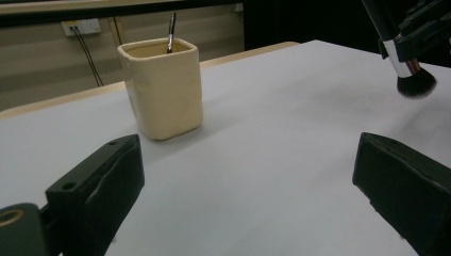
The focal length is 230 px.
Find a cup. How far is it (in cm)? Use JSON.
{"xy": [162, 74], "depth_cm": 25.2}
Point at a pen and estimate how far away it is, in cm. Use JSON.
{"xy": [174, 15], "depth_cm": 31.2}
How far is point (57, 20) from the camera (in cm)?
86.9
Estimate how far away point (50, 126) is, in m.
0.34
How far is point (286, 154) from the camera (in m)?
0.28
